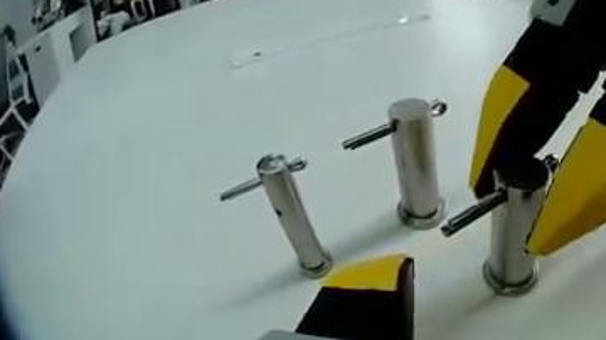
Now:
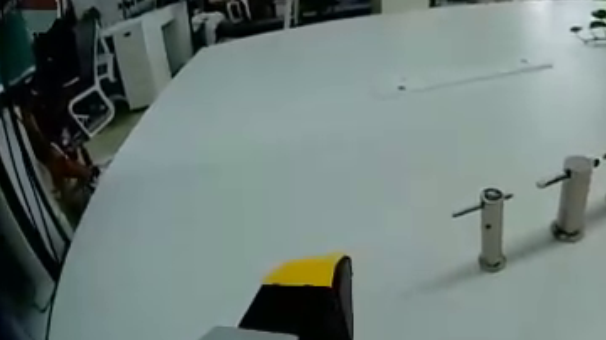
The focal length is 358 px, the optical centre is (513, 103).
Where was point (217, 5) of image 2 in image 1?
[122, 5]
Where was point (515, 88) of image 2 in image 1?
[384, 41]
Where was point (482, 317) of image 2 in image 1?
out of view
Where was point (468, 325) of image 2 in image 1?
out of view
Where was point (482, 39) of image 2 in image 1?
out of view
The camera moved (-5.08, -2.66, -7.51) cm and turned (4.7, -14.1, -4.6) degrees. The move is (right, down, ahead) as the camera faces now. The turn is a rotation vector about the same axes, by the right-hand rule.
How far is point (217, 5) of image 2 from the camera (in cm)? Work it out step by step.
Same point in image 1: (122, 5)
Lens distortion: too large to triangulate
Depth ≈ 312.7 cm
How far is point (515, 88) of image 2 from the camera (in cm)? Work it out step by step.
Same point in image 1: (384, 41)
Lens distortion: too large to triangulate
Depth ≈ 51.6 cm
